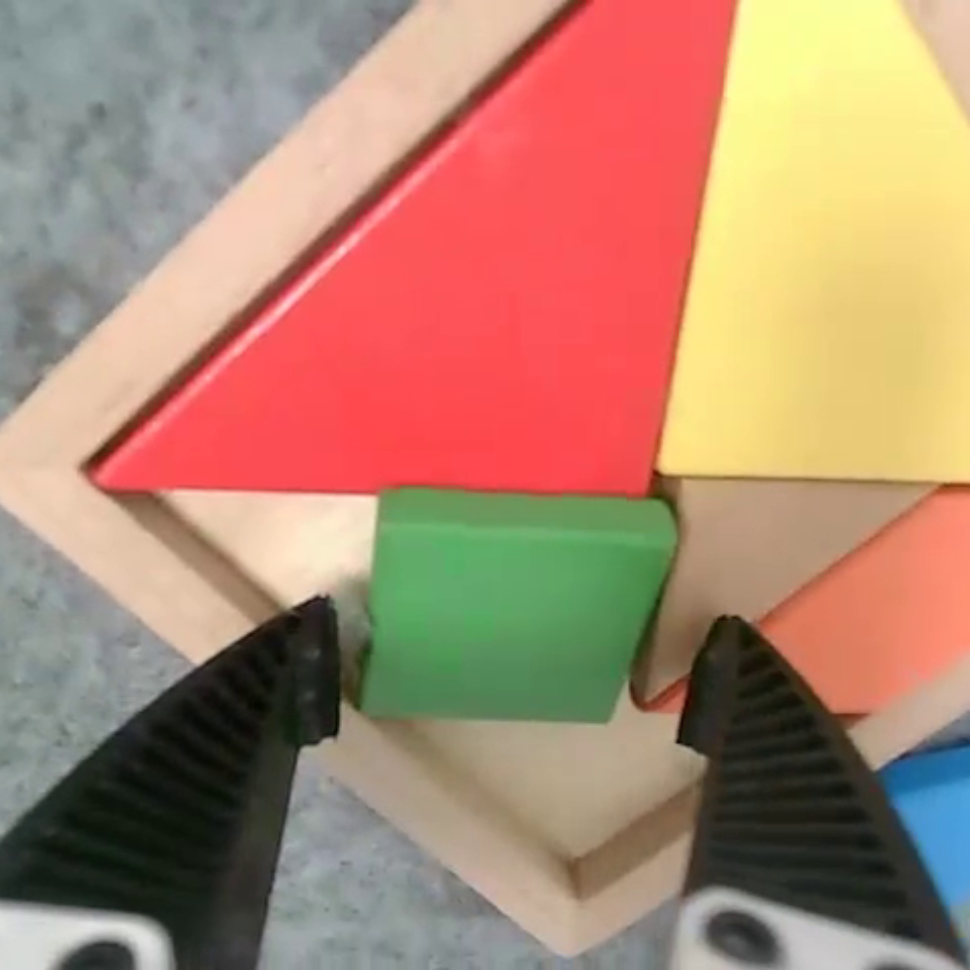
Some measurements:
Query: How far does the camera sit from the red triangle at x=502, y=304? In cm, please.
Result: 10.7 centimetres from the camera.
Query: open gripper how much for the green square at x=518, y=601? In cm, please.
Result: Somewhere near 3.8 centimetres.
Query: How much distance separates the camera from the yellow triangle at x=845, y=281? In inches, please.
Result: Close to 4.3 inches.
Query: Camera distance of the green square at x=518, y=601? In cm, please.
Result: Somewhere near 11.7 centimetres.
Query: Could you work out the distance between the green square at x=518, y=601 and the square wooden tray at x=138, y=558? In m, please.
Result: Around 0.050 metres.
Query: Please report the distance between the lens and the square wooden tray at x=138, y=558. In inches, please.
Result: Around 4.7 inches.
